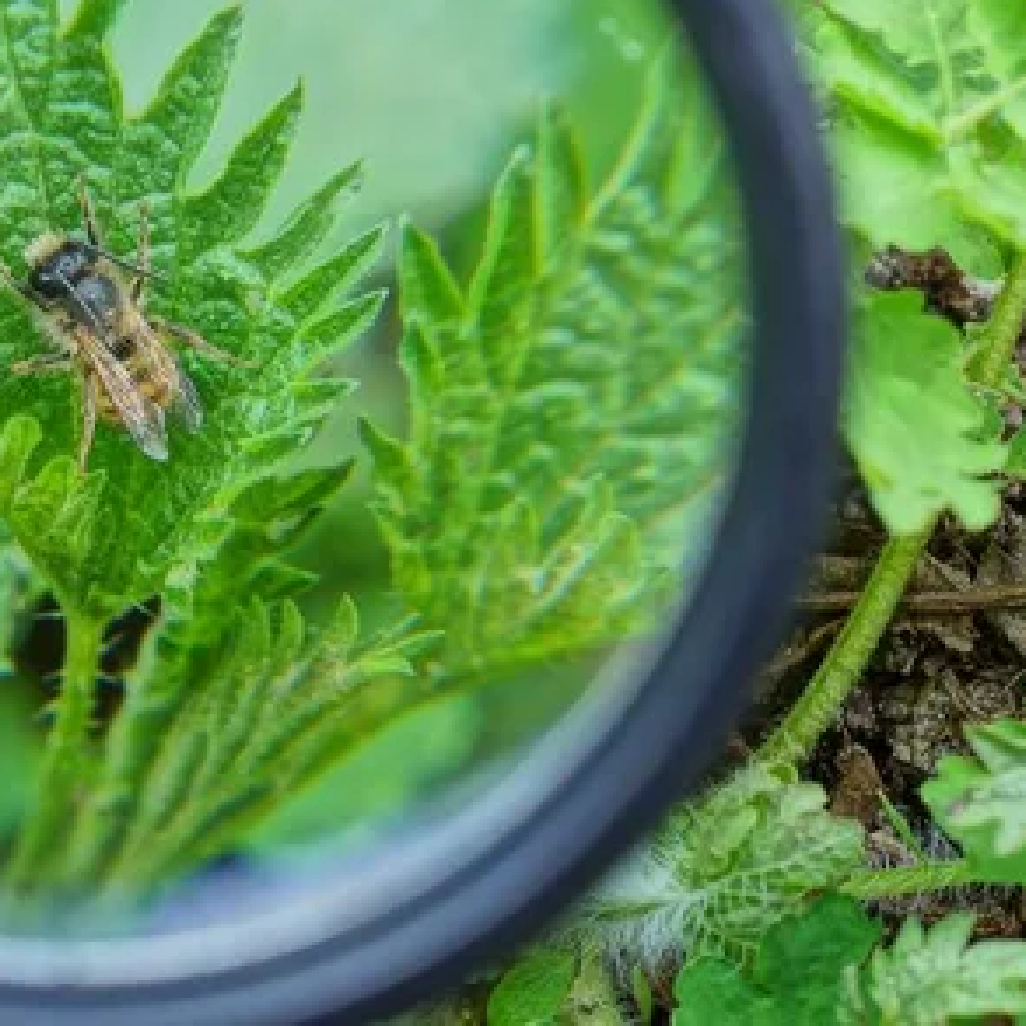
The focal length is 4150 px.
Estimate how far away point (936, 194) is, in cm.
19.2
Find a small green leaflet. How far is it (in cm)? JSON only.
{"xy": [197, 253], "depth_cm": 20.6}
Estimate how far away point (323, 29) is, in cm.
19.6
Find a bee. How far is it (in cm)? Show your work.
Location: (106, 334)
Opposite edges: (50, 236), (169, 453)
Apparent size = √((169 - 50)² + (453 - 236)²) = 247 px
Actual size ≈ 1.2 cm
Depth = focal length × actual size / apparent size = 4150 × 1.2 / 247 = 20.2 cm
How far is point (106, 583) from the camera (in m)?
0.205
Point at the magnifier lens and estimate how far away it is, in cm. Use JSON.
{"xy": [71, 313], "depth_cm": 20.4}
